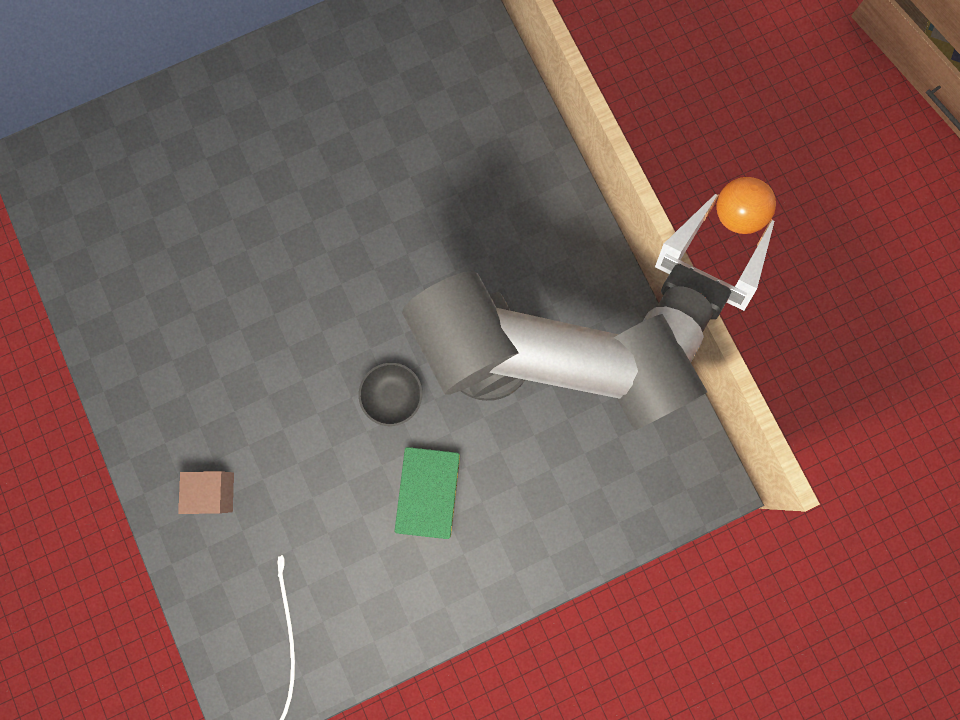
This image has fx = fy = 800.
How far off is the cube near <206, 492> from whoever took this picture? 102.1cm
Depth to the bowl near <390, 394>, please. 108.9cm
Depth to the sponge near <427, 493>, please. 104.3cm
Taking depth into account, what's the distance between the sponge near <427, 493> and the cube near <206, 492>? 28.2cm
Estimate how far from the lens the surface at <733, 200> is. 99.5cm
Guess how far the surface at <928, 706> is from the lens. 174.8cm
